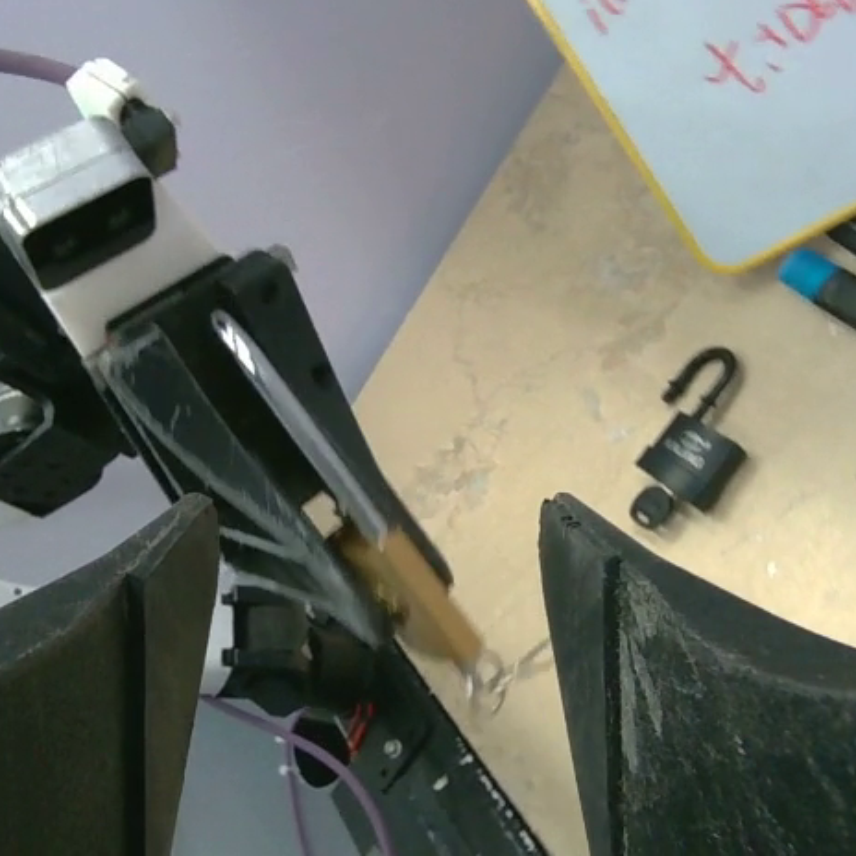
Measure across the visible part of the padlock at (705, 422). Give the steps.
True span ≈ 11.9 cm
Edge pixels: (670, 516), (732, 352)
Apparent span = √((732 − 670)² + (516 − 352)²) = 175 px
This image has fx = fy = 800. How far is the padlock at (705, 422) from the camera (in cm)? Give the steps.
Depth = focal length × true span / apparent span = 800 × 11.9 / 175 = 54.4 cm
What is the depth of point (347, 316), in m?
0.87
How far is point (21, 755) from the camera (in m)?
0.07
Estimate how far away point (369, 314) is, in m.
0.88
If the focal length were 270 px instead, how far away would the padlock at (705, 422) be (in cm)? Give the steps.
Depth = focal length × true span / apparent span = 270 × 11.9 / 175 = 18.4 cm
